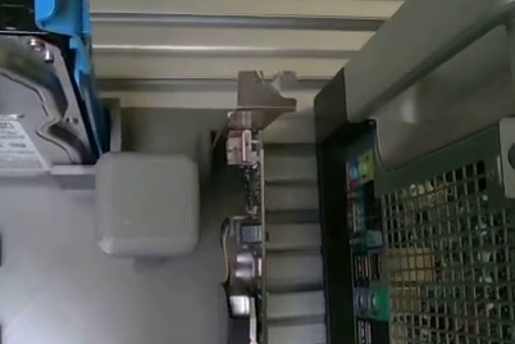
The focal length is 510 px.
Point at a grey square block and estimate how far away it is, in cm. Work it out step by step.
Location: (145, 190)
Edges: (96, 205), (199, 205)
Apparent size = 199 - 96 = 103 px
Real size ≈ 2.8 cm
Distance from the camera = focal length × real size / apparent size = 510 × 2.8 / 103 = 13.9 cm
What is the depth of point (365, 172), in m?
0.258
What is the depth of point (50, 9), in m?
0.124
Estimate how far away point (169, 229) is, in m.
0.139
